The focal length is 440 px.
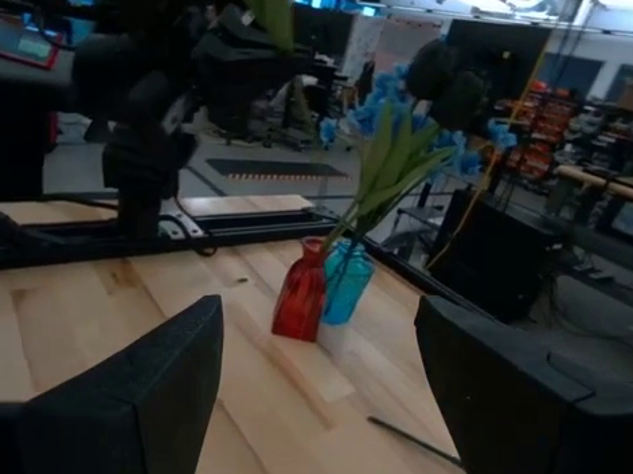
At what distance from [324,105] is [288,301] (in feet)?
16.118

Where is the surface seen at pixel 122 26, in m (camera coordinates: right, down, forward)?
(-0.155, -0.168, 0.336)

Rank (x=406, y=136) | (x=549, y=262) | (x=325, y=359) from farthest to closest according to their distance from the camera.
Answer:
(x=549, y=262) → (x=325, y=359) → (x=406, y=136)

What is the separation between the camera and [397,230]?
3.333m

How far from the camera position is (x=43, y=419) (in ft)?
0.125

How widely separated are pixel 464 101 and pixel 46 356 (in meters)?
0.405

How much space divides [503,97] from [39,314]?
2765 millimetres

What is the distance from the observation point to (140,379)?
62 millimetres

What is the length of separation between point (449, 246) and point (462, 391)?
2.565 m

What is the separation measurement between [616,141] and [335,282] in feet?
9.205

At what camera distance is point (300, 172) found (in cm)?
401.6

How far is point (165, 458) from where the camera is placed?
0.068 metres

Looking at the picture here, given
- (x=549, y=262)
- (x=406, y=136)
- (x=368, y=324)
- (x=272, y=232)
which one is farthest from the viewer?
(x=549, y=262)

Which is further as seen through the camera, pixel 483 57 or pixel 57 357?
pixel 483 57

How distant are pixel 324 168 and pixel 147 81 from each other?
4.046 meters

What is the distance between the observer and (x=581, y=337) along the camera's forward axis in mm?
2454

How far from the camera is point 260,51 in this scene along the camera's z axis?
0.310 metres

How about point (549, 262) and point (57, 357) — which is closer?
point (57, 357)

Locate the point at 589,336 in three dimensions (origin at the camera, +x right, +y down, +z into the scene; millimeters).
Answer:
(1488, 546, 2494)

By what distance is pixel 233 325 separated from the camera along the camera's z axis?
478 mm

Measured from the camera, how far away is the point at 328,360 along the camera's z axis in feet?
1.543

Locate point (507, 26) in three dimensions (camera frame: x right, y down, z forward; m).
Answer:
(1.090, -1.213, 2.585)

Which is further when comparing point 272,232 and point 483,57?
point 483,57
